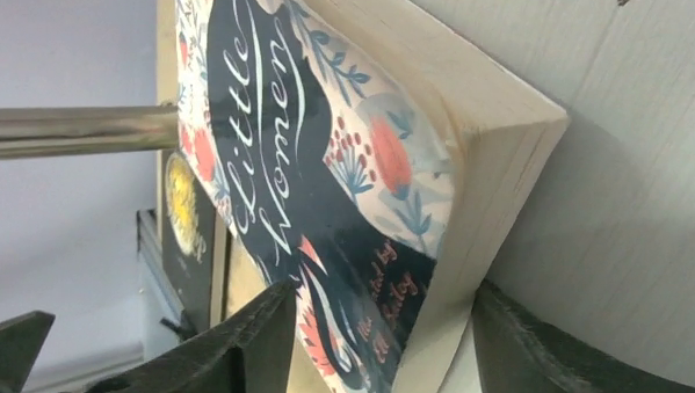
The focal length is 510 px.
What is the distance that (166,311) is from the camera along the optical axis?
682mm

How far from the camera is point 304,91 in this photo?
6.00 inches

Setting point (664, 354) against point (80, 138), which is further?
point (80, 138)

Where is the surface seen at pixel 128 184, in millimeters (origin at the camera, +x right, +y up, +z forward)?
(-295, 14, 711)

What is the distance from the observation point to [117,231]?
29.09 inches

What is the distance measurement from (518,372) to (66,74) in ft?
2.086

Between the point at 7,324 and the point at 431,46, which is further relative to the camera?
the point at 7,324

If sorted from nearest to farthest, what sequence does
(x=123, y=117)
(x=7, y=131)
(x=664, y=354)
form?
1. (x=664, y=354)
2. (x=7, y=131)
3. (x=123, y=117)

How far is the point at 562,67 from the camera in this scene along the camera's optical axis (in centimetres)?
12.0

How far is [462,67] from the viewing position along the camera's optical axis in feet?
0.400

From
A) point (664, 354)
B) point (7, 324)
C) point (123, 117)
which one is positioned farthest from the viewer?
point (7, 324)

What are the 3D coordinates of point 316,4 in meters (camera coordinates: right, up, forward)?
(-0.008, 0.051, 0.139)

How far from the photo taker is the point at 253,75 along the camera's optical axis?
18.5cm

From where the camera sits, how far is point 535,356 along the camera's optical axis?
84mm

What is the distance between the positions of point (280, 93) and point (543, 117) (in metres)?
0.089

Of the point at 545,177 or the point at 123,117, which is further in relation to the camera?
the point at 123,117

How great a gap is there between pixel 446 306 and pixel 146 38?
594 mm

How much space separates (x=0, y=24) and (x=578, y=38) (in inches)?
23.67

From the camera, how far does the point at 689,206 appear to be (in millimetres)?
99

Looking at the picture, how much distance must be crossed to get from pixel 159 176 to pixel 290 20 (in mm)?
488

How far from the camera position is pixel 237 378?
89mm

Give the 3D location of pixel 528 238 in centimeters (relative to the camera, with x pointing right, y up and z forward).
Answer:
(5.0, -1.1, 13.4)

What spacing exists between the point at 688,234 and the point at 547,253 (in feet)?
0.118
